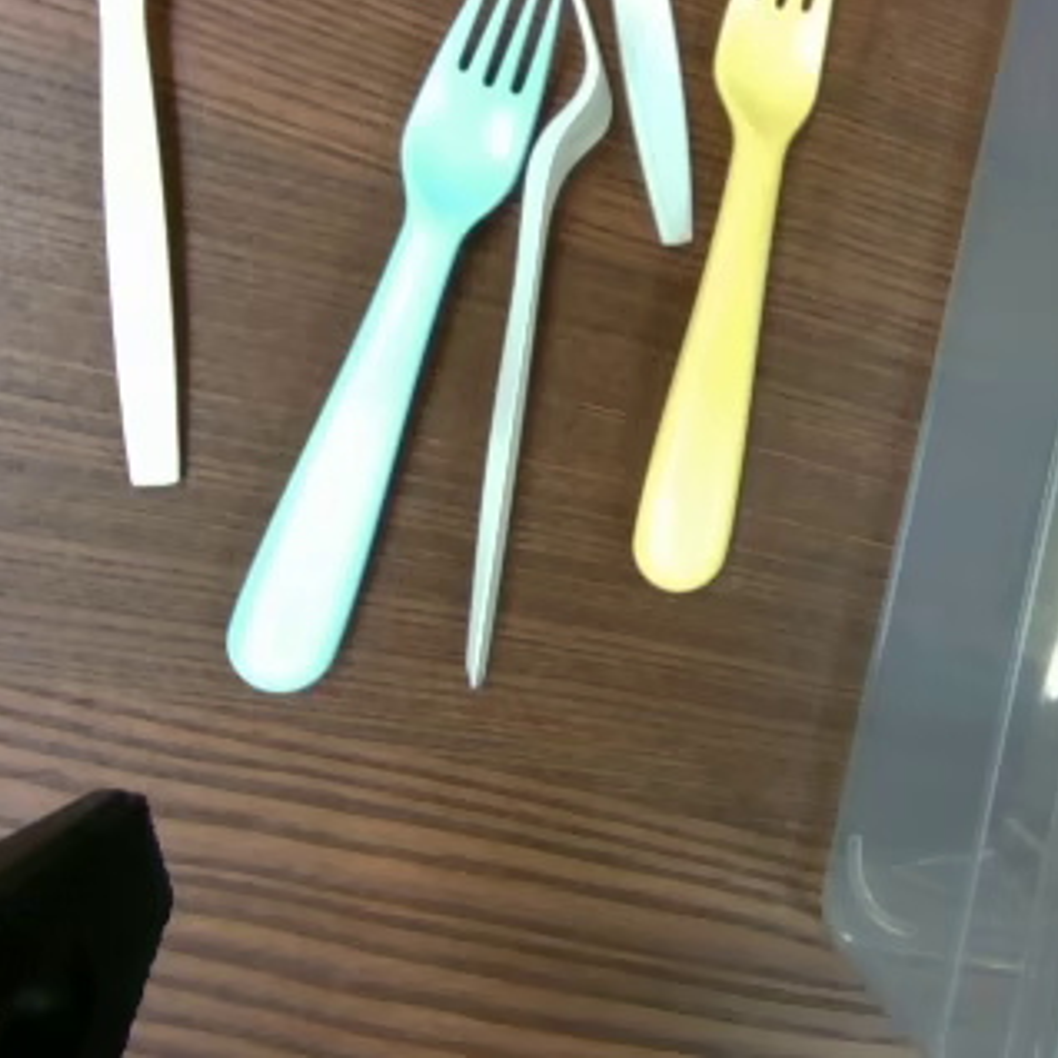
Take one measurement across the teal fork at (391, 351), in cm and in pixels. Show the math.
Physical size ≈ 15.4 cm
Edge pixels: (271, 690), (512, 13)
Size in the image = √((512 - 271)² + (690 - 13)²) = 719 px
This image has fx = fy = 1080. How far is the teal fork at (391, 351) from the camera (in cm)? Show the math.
Distance from the camera = focal length × physical size / size in the image = 1080 × 15.4 / 719 = 23.1 cm
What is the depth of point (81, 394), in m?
0.216
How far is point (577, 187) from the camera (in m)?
0.242
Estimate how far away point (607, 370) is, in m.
0.245
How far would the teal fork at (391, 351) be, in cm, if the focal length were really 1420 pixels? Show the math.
Distance from the camera = focal length × physical size / size in the image = 1420 × 15.4 / 719 = 30.4 cm
